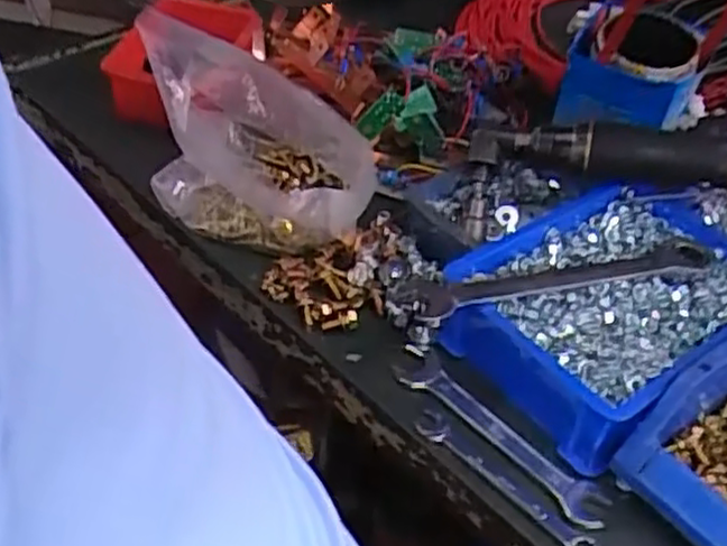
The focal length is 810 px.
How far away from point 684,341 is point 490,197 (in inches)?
7.10

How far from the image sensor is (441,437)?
0.488m

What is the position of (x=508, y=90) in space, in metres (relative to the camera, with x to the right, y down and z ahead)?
(0.128, -0.161, 0.713)

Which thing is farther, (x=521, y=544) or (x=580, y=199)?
(x=580, y=199)

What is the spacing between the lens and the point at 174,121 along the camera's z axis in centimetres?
57.4

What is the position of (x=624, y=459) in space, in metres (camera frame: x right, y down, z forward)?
(0.147, 0.105, 0.454)

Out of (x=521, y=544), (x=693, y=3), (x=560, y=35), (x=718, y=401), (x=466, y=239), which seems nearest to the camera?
(x=521, y=544)

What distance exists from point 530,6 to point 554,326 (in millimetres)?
524

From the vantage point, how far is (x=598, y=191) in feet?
1.881

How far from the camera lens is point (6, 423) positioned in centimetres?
15.2

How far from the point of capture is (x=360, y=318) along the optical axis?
21.90 inches

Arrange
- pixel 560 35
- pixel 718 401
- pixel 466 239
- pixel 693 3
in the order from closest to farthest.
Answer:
pixel 718 401
pixel 466 239
pixel 693 3
pixel 560 35

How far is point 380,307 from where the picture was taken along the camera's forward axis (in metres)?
0.557

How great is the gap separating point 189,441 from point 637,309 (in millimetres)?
392

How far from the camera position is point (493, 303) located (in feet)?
1.623

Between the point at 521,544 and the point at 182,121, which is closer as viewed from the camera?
the point at 521,544

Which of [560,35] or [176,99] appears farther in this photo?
[560,35]

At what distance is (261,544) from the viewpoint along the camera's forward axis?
8.04 inches

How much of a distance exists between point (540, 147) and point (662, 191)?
9.2 cm

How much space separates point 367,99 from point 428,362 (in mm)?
258

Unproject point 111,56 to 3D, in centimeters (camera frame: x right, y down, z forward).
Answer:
(-19.3, -16.6, 62.3)

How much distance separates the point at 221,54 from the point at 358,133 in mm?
122

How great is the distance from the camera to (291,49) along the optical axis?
738 millimetres
